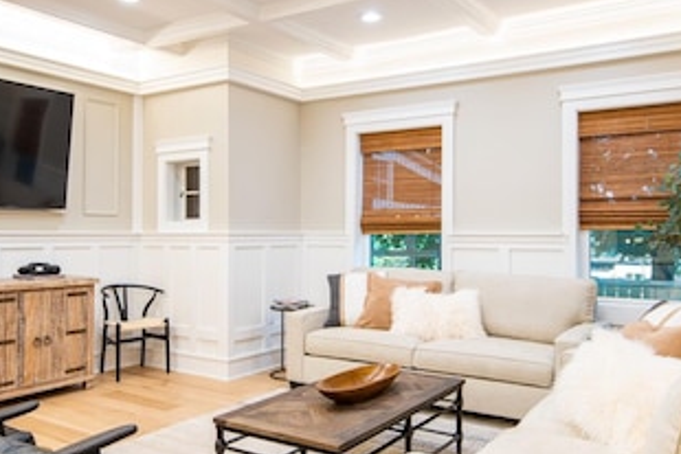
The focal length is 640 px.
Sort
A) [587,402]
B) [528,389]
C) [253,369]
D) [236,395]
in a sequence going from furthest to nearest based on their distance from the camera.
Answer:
1. [253,369]
2. [236,395]
3. [528,389]
4. [587,402]

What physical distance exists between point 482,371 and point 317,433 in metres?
1.82

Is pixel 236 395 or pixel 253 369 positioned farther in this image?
pixel 253 369

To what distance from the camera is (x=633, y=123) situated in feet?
15.7

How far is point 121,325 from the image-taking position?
16.3 ft

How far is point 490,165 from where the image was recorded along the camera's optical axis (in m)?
5.29

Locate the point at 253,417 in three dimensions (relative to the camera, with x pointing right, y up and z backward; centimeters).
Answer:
(-37, -81, -266)

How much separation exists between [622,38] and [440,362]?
8.80 ft

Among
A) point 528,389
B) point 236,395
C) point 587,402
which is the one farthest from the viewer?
point 236,395

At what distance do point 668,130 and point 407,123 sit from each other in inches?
78.5

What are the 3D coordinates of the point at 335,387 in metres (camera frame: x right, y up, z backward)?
(-0.03, -0.74, -2.93)

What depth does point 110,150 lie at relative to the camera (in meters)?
5.64

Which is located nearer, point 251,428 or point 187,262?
point 251,428

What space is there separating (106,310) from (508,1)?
13.4 feet

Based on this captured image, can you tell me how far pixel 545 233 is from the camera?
5049 millimetres

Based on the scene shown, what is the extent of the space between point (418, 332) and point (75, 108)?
341 cm

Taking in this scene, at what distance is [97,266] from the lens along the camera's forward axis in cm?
549

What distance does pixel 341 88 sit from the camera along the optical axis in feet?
19.3

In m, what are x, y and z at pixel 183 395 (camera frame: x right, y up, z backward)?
(-1.18, -1.26, -4.66)

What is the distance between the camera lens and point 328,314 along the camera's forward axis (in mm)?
4949

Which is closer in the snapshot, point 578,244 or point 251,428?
point 251,428

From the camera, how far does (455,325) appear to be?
4.47 m

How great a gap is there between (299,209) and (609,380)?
4.11m
